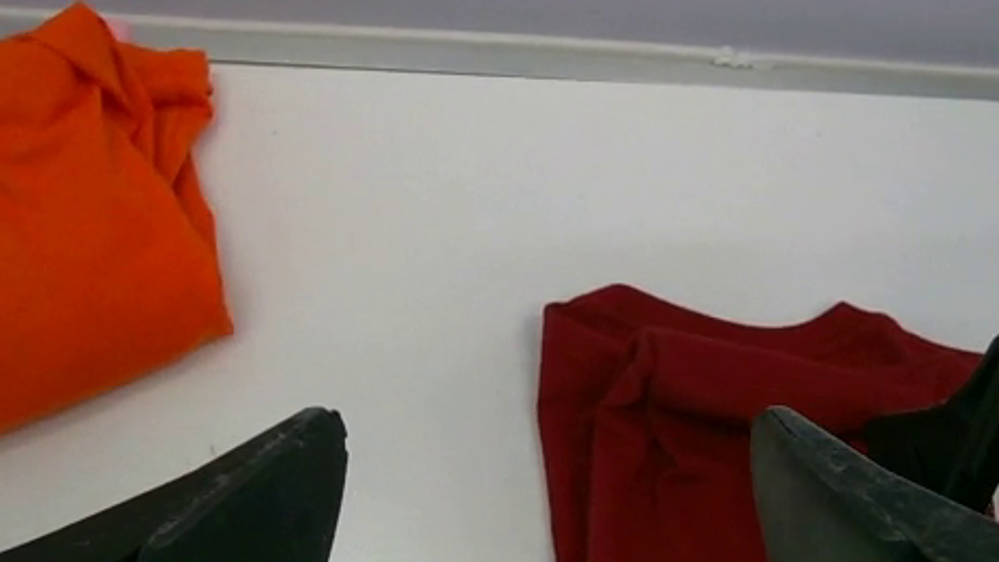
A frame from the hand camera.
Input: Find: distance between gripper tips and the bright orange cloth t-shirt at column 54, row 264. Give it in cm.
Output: ~33.2cm
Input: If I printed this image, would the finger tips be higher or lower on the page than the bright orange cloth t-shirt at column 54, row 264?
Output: lower
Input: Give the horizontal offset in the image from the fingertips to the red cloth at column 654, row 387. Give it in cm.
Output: 4.2cm right
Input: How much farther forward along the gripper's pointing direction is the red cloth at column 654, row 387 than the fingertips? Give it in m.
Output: ~0.157m
